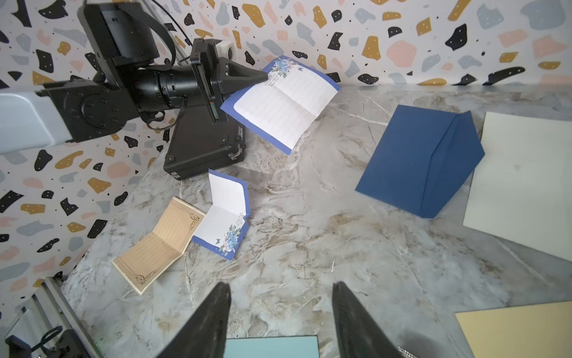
Pixel (386,244): less than 56 centimetres from camera?
a. No
b. Yes
b
Can you tell how much farther the camera is from pixel (43,160) than from pixel (466,318)?
a. 25.8 centimetres
b. 13.0 centimetres
a
Would pixel (426,284) be more than 70 centimetres from the camera in this shot?
a. Yes
b. No
b
what depth is pixel (391,141) at
a. 19.2 centimetres
b. 40.2 centimetres
c. 9.1 centimetres
d. 84.4 centimetres
b
Distance of pixel (402,54) from the lens?
a. 43.6 centimetres
b. 11.2 centimetres
c. 86.2 centimetres
d. 22.1 centimetres
a
What distance separates pixel (490,64) from the camera?
a. 66.4 centimetres
b. 13.2 centimetres
c. 38.8 centimetres
d. 22.7 centimetres
c
